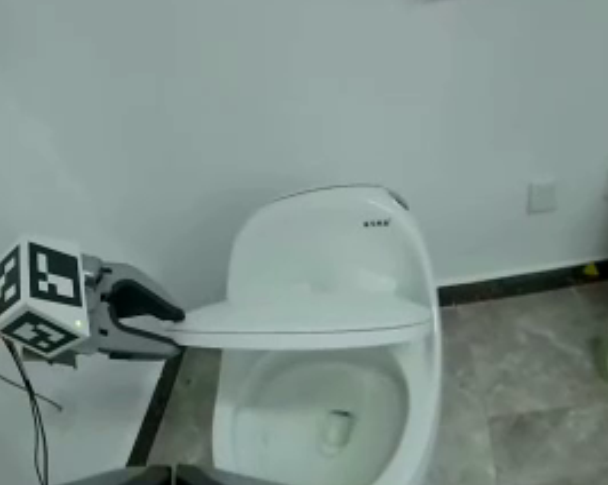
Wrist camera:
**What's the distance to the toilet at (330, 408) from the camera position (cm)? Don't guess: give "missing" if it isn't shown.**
70.3 cm

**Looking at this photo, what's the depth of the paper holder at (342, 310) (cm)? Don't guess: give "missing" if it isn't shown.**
missing

